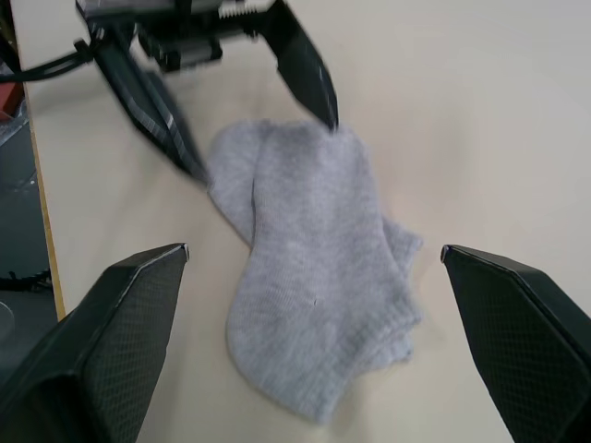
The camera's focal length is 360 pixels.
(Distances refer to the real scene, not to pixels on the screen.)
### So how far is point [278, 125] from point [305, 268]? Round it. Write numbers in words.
Four inches

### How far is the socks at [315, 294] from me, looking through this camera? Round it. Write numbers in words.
Seven inches

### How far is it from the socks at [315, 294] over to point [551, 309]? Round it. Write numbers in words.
Five inches

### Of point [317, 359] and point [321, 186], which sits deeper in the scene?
Point [321, 186]

